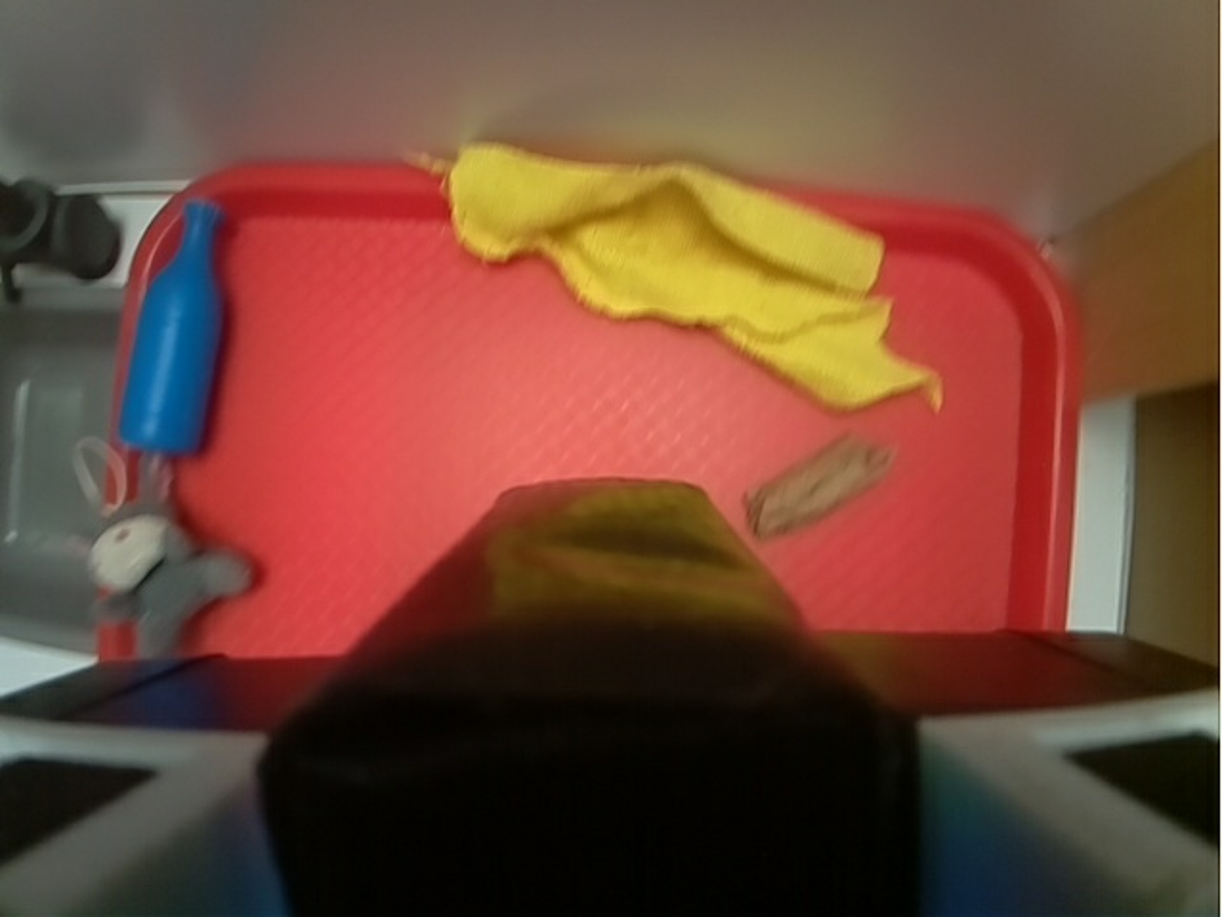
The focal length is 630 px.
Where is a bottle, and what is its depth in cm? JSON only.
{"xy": [172, 367], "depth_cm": 25.1}
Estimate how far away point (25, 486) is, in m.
0.276
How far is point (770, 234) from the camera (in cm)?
24.0
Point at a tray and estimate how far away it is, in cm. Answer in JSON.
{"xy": [405, 381], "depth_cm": 26.9}
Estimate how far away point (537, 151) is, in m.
0.243
